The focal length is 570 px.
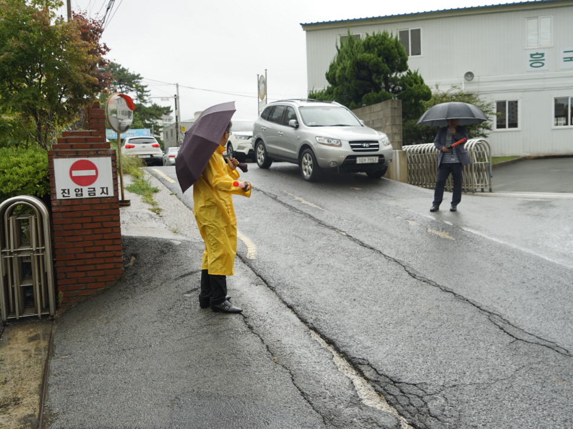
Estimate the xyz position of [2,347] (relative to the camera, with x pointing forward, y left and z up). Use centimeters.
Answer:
(525, 256, -121)

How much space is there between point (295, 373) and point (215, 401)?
67 cm

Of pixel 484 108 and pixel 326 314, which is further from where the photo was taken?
pixel 484 108

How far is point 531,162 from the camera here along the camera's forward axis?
24.9 m

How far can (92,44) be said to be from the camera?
10676mm

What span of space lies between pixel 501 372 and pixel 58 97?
807cm

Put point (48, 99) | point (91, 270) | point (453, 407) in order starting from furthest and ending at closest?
1. point (48, 99)
2. point (91, 270)
3. point (453, 407)

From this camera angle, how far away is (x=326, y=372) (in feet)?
13.7

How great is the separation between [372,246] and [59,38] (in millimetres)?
5760

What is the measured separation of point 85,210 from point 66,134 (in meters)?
0.85

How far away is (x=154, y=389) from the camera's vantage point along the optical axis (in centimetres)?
403

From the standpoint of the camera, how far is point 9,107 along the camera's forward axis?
29.5 ft

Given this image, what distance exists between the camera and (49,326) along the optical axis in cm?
575

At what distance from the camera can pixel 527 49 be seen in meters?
26.6

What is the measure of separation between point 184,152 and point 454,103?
6847 millimetres

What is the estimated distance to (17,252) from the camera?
234 inches

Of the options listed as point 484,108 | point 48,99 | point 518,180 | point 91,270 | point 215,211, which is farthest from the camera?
point 484,108

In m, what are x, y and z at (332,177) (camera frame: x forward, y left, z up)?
(13.76, -1.10, 0.90)

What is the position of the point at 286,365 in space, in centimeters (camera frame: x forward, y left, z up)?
(431, 0, -114)

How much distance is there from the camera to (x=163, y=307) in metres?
5.75

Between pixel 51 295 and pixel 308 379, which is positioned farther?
pixel 51 295

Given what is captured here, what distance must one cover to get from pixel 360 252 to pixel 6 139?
639cm
